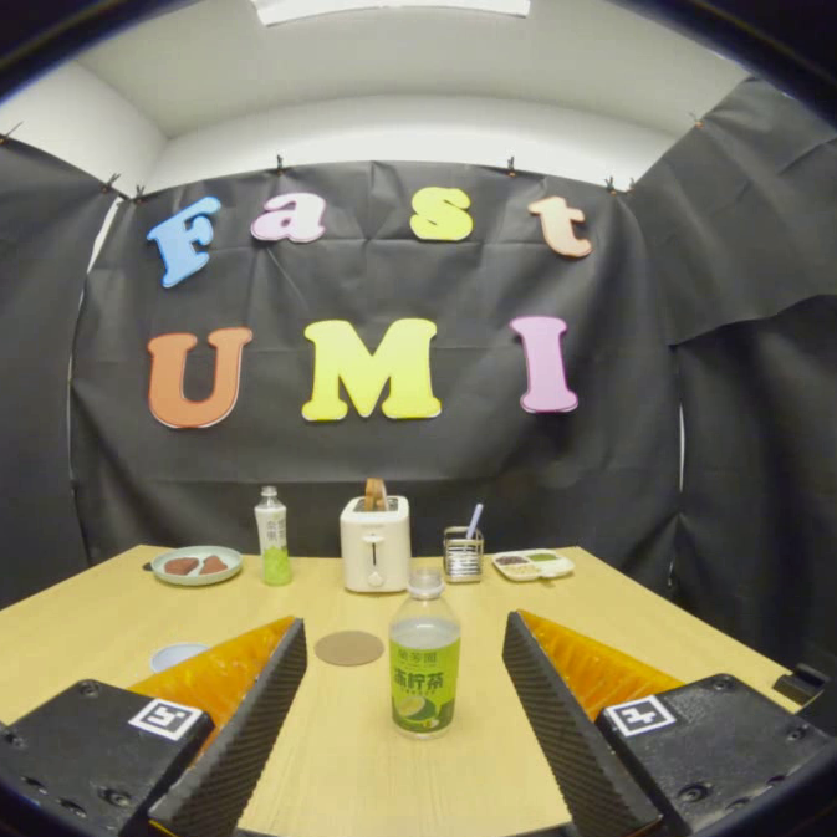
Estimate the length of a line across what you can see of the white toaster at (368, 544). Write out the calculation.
True size: about 12.0 cm
Opposite edges: (341, 545), (410, 543)
Size in pixels = sqrt((410 - 341)^2 + (545 - 543)^2) = 69 px
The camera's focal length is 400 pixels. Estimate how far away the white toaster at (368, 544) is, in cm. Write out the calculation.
Distance = focal length * true size / size in pixels = 400 * 12.0 / 69 = 69.6 cm
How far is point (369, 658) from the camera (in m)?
0.443
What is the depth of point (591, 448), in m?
1.000
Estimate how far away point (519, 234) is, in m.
1.002
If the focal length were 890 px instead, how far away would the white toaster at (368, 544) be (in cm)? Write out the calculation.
Distance = focal length * true size / size in pixels = 890 * 12.0 / 69 = 154.8 cm
